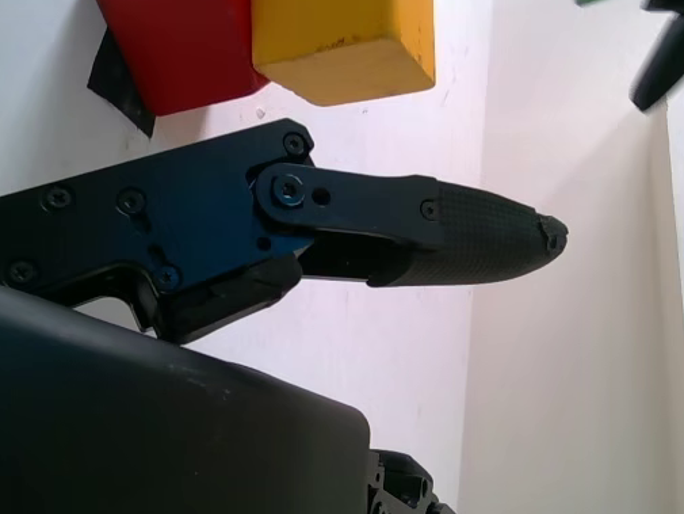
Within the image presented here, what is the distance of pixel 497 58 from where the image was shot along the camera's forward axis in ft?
2.400

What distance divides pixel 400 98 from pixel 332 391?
0.222 m

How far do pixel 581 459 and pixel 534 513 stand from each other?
0.235 ft

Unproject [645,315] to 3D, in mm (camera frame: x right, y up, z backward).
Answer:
(320, -62, -565)

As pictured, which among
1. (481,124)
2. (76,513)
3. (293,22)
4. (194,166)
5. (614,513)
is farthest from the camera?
(481,124)

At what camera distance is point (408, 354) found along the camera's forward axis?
40.8cm

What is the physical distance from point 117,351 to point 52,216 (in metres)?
0.028

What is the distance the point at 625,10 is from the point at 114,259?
0.820 m

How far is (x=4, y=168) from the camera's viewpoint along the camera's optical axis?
0.432 feet

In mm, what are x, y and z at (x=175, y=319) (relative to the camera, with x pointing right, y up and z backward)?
(-26, -10, -81)

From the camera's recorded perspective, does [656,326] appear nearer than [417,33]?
No

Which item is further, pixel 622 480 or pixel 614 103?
pixel 614 103

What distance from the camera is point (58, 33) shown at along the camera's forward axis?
5.79 inches

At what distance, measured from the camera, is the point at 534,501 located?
0.523m

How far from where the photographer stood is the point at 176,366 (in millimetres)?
64

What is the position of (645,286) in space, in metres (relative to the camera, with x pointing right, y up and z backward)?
(0.326, -0.032, -0.578)

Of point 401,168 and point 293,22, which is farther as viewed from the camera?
point 401,168

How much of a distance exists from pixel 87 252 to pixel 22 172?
0.262ft

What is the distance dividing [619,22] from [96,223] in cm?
80.5

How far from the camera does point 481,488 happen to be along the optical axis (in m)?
0.537

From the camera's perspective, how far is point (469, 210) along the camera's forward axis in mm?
102

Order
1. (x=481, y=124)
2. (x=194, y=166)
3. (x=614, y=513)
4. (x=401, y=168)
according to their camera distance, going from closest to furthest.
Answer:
(x=194, y=166), (x=401, y=168), (x=614, y=513), (x=481, y=124)

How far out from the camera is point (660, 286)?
56.6 cm
